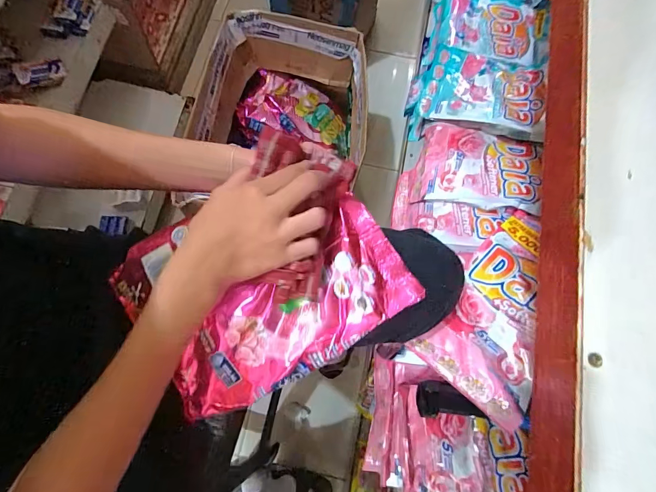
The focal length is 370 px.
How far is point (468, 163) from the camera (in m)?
0.531
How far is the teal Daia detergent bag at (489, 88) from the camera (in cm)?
60.7
